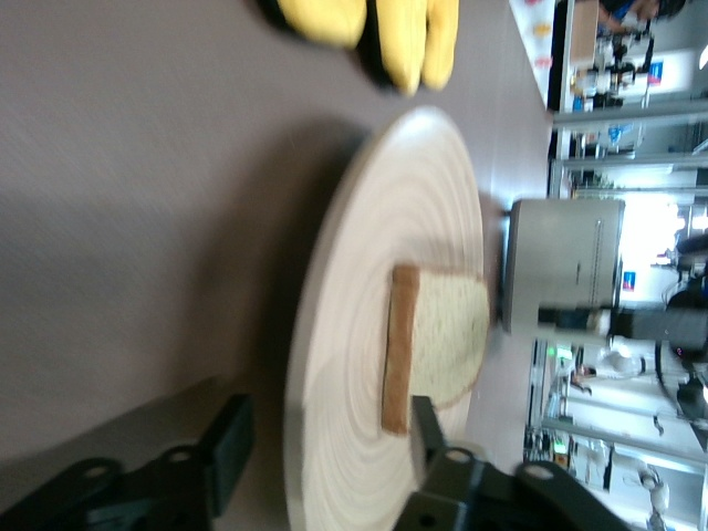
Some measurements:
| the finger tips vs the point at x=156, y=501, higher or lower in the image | higher |
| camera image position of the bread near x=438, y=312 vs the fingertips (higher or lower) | higher |
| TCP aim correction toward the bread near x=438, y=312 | 71 millimeters right and 17 millimeters up |
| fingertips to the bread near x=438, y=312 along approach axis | 160 millimeters |
